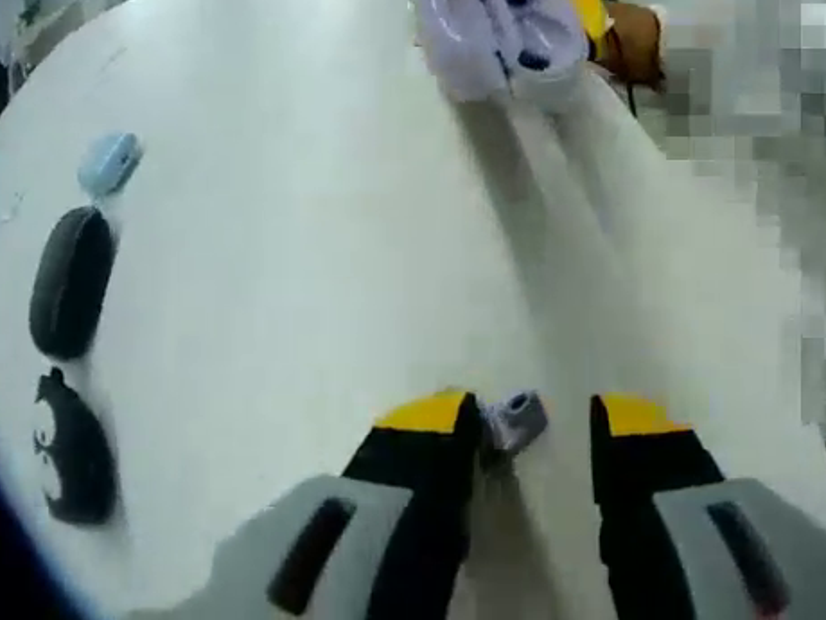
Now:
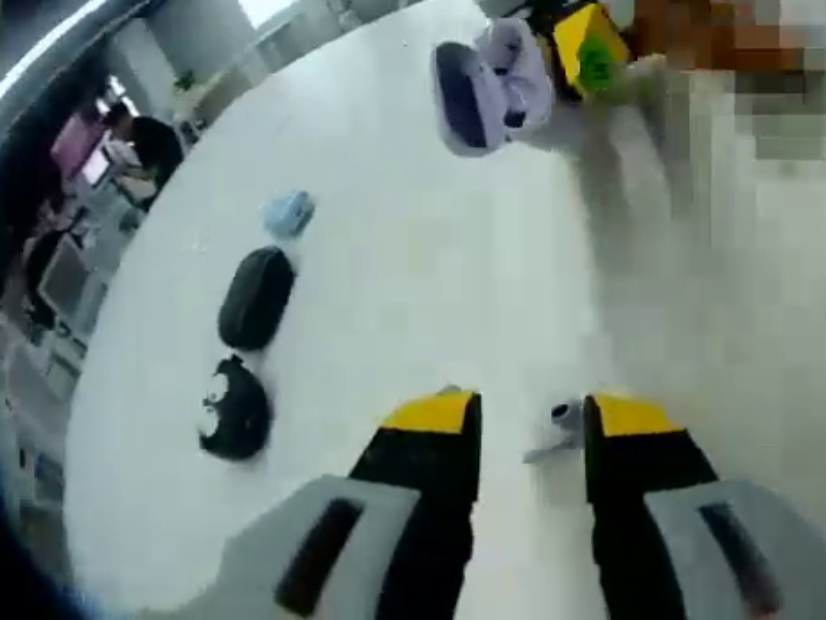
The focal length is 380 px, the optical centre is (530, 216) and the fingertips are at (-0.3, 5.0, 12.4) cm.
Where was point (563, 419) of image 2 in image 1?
[514, 416]
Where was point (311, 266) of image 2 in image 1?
[133, 237]
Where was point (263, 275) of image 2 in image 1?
[77, 247]
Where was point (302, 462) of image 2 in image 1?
[171, 523]
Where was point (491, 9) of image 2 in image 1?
out of view
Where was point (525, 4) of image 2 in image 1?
out of view
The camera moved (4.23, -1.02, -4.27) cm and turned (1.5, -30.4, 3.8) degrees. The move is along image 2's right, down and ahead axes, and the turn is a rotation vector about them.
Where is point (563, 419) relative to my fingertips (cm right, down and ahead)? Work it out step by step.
Same point in image 1: (514, 416)
Lens distortion: significant, but it mostly cancels in the depth
Without the rotation = (514, 416) rotated by (-1.5, 30.4, -3.8) degrees = (751, 452)
Shift in x = 751 − 563 = 188 px
Pixels from centre = 751 − 530 = 221 px
Depth = (focal length × move right − pixels from centre × move ahead) ÷ shift = (380 × 4.23 − 221 × (-4.27)) ÷ 188 = (1607.4 − (-943.67)) ÷ 188 = 2551.07 ÷ 188 = 13.6 cm
Right of the camera ≈ 1.3 cm
Down from the camera ≈ 8.1 cm
Offset = (right, down, depth) − fingertips = (1.3, 8.1, 13.6) − (-0.3, 5.0, 12.4) = (1.6, 3.1, 1.2) cm
Between the fingers? no
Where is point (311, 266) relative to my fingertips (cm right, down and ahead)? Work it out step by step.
Same point in image 1: (133, 237)
Lens distortion: too large to triangulate
Depth ≈ 26.0 cm
Right of the camera ≈ -17.1 cm
Down from the camera ≈ 3.9 cm
Offset = (right, down, depth) − fingertips = (-17.1, 3.9, 26.0) − (-0.3, 5.0, 12.4) = (-16.8, -1.1, 13.6) cm
Between the fingers? no
